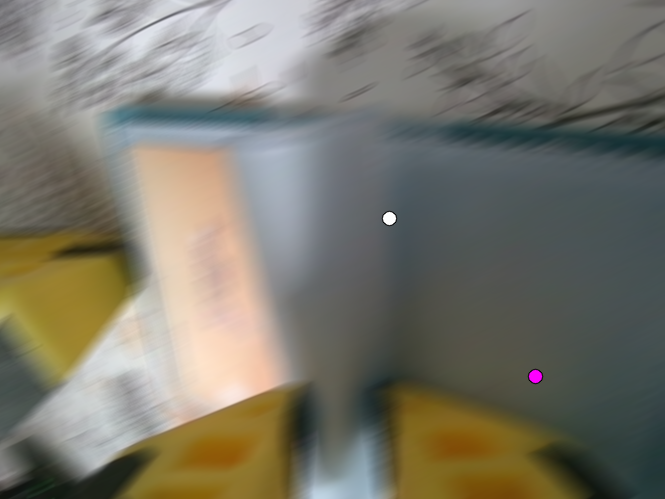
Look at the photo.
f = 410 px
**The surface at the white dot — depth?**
Maybe 8.1 centimetres.

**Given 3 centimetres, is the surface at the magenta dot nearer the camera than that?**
No

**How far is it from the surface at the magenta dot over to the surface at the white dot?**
Best guess: 4.1 centimetres.

